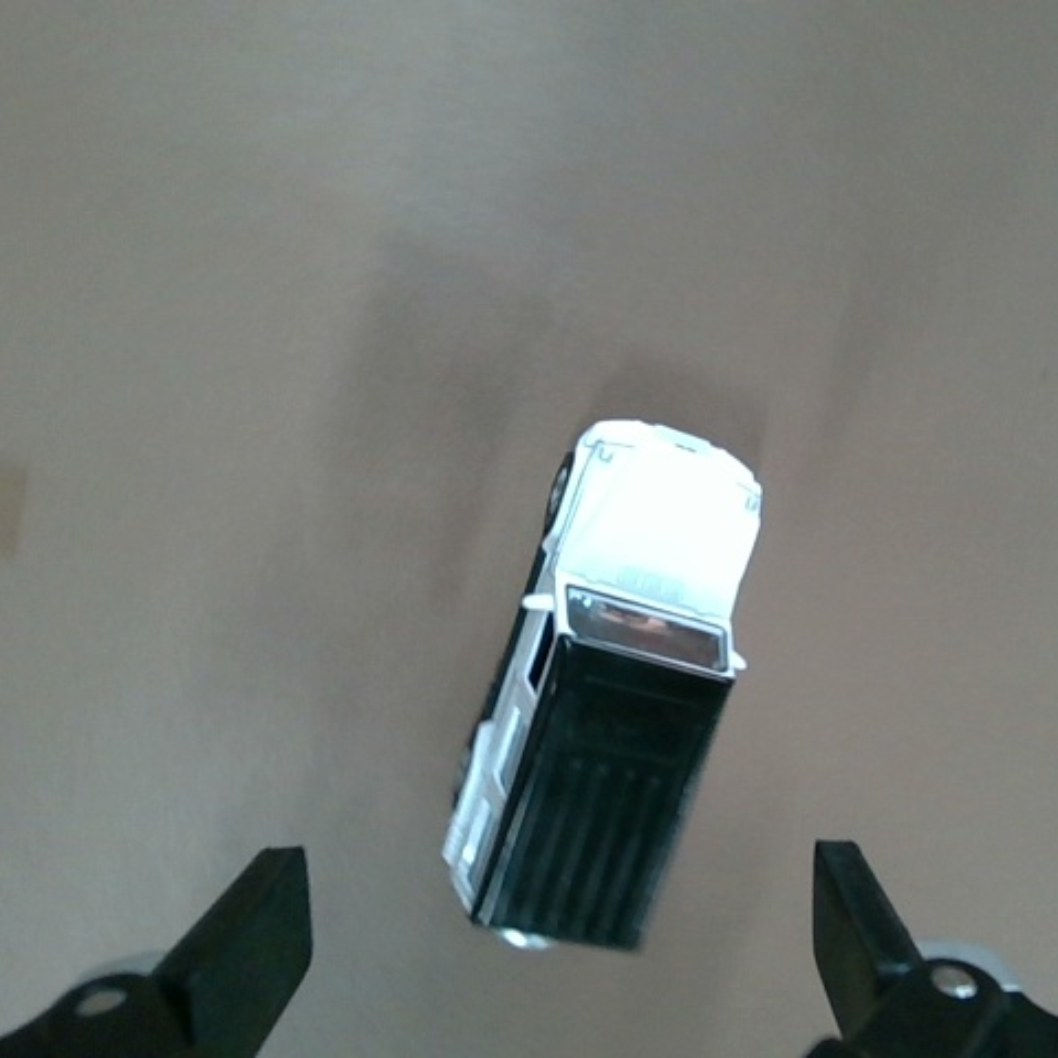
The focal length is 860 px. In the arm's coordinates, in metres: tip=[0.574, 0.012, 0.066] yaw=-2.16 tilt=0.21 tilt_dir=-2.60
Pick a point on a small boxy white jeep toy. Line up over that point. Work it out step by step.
Small boxy white jeep toy: at (609, 695)
Going straight down, the gripper lands at: (552, 805)
Gap right in the image ≈ 0.014 m
Gap up in the image ≈ 0.025 m
Image right, in the arm's axes = (cos(yaw), sin(yaw)) = (cos(-2.16), sin(-2.16)) = (-0.556, -0.831)
Image up, in the arm's axes = (-sin(yaw), cos(yaw)) = (0.831, -0.556)
Move = gap right × image right + gap up × image up = 0.014 × (-0.556, -0.831) + 0.025 × (0.831, -0.556) = (0.013, -0.026) m
Goal = tip + move = (0.574, 0.012) + (0.013, -0.026) = (0.587, -0.014) m
Length of the move = √(0.013² + (-0.026)²) = 0.029 m
Lined up already (within 0.02 m)? 0.029 ≥ 0.02, so no
